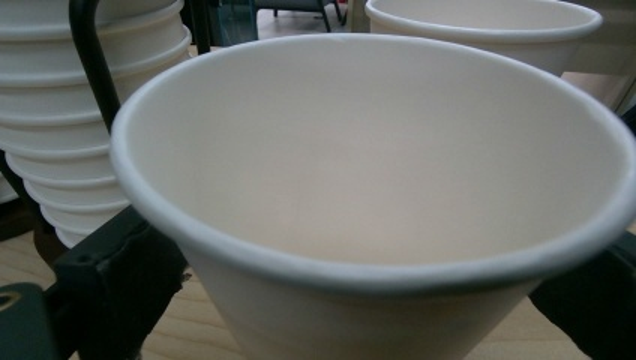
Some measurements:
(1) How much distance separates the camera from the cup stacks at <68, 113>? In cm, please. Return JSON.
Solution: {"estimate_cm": 11.0}
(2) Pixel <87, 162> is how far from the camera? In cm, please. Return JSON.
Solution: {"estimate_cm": 12.2}
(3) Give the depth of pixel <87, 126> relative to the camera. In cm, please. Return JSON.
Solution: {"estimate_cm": 11.4}
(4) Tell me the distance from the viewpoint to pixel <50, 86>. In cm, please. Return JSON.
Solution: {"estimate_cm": 10.3}
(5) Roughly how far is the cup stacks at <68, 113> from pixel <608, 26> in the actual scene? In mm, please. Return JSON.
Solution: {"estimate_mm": 1763}
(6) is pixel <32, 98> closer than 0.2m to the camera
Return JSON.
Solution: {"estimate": true}
